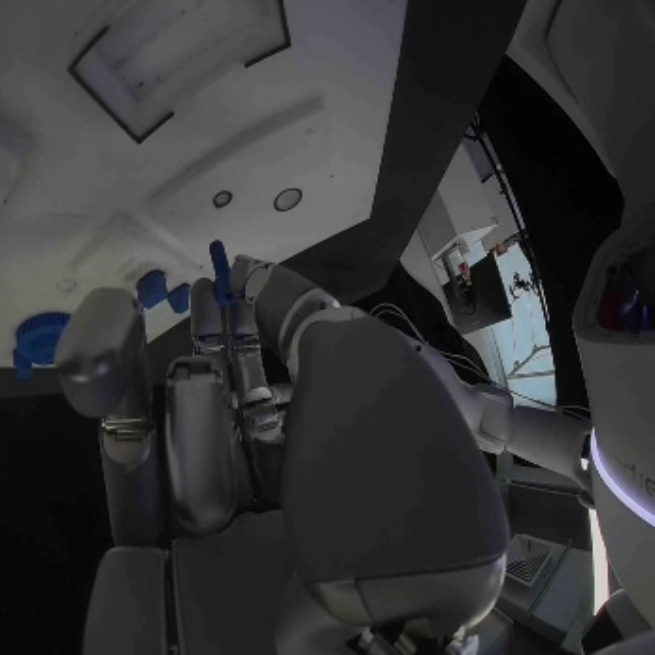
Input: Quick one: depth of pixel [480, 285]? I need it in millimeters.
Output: 1569 millimeters
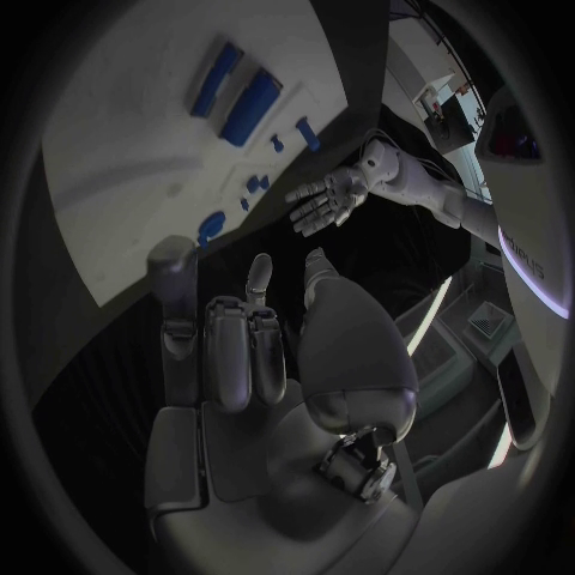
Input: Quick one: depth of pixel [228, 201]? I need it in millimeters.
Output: 301 millimeters
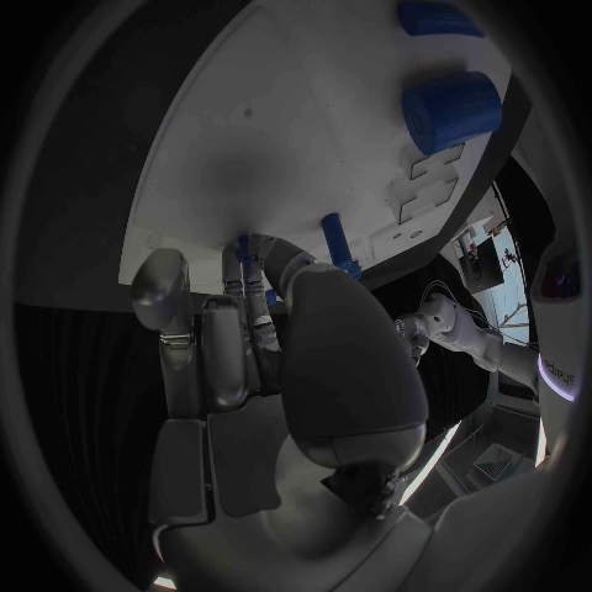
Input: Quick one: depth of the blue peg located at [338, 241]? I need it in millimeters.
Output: 124 millimeters
